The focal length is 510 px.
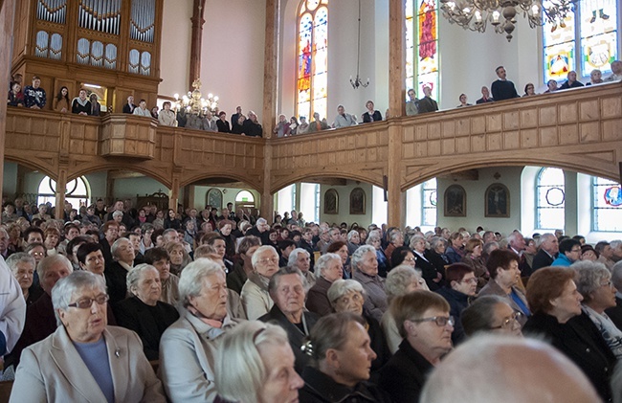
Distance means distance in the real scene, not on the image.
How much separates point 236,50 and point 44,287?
53.1 feet

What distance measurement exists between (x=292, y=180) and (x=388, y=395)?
12.0 metres

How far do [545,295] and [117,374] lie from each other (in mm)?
2414

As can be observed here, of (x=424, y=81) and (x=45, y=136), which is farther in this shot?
(x=424, y=81)

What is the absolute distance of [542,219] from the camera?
42.6ft

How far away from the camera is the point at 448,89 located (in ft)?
47.5

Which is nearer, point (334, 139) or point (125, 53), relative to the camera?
point (334, 139)

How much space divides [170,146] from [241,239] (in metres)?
8.89

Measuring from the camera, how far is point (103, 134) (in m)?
12.4

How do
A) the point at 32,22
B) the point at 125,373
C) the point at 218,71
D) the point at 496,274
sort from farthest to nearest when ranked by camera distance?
the point at 218,71 > the point at 32,22 > the point at 496,274 > the point at 125,373

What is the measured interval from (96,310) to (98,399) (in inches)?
15.4

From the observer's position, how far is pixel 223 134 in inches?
558

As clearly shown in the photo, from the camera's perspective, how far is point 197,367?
2.43 meters

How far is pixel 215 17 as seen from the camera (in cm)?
1822

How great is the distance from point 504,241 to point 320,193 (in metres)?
10.7

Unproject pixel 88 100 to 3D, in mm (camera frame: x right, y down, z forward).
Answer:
(-5539, -2501, 12805)

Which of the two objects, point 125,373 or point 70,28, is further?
point 70,28

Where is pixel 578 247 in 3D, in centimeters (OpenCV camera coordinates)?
(314, 54, 604)

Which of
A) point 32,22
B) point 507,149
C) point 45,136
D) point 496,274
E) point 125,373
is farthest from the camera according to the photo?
point 32,22

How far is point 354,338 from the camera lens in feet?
7.27

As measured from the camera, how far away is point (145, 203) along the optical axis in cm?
1667

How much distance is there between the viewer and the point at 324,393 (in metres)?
2.12

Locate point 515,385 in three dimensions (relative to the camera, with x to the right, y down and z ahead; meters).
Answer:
(0.27, 0.24, 0.68)
